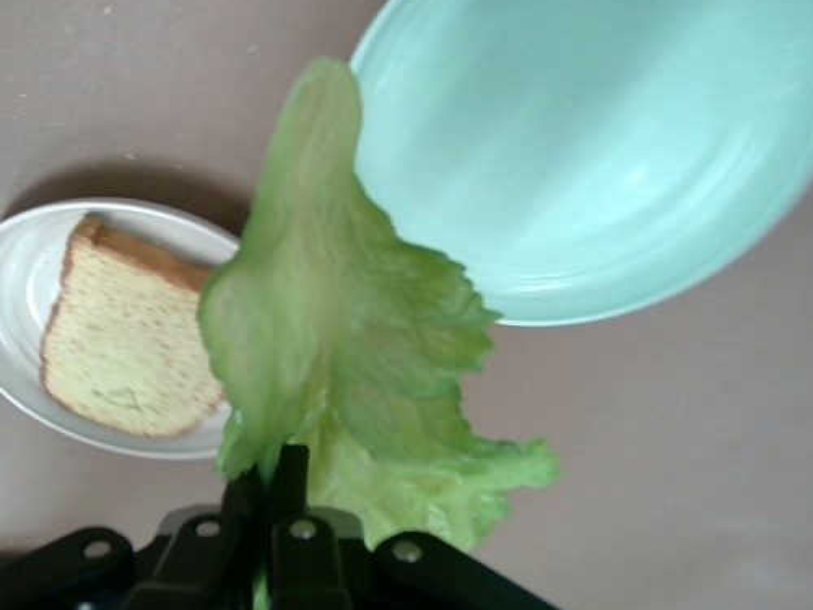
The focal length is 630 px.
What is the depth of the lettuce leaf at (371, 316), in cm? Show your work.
Real size ≈ 6.0 cm
Opposite edges: (230, 401), (458, 265)
Size in pixels = sqrt((458 - 230)^2 + (401 - 265)^2) = 265 px
Distance = focal length * real size / size in pixels = 630 * 6.0 / 265 = 14.3 cm
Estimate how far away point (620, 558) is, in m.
0.505
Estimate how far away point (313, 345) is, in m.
0.137
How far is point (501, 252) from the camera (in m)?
0.317
